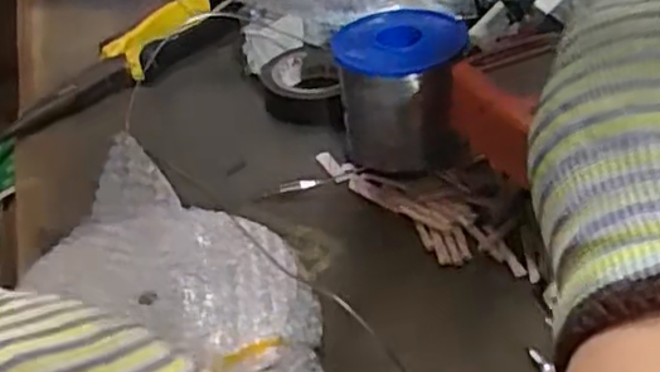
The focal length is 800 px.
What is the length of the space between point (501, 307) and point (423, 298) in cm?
3.4

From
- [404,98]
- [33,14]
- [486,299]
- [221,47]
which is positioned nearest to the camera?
[486,299]

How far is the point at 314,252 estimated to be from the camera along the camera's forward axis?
0.36 metres

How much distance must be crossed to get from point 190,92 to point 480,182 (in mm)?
196

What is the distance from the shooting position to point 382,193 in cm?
39.1

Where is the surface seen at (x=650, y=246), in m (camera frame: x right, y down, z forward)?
(0.068, 0.013, 0.167)

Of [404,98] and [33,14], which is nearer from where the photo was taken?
[404,98]

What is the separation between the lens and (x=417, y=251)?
0.36 metres

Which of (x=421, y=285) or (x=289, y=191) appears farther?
(x=289, y=191)

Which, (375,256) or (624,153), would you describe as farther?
(375,256)

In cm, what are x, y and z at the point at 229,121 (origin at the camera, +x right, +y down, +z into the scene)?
(-5.8, -3.7, 45.9)

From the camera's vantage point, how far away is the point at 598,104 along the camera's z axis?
201 mm

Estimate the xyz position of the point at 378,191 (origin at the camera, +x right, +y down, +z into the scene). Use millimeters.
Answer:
(24, 2, 393)

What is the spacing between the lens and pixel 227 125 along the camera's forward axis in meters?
0.46

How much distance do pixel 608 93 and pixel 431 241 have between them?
6.58 inches

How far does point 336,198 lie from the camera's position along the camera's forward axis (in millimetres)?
394

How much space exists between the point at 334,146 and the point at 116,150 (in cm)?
12.1

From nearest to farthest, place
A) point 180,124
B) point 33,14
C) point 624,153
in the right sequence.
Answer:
point 624,153 → point 180,124 → point 33,14

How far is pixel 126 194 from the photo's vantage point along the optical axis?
349 mm

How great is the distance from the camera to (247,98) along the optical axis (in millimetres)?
473

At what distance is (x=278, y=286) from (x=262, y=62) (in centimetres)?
21.4

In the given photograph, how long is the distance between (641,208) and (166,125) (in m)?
0.33

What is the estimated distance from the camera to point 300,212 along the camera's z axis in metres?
0.39
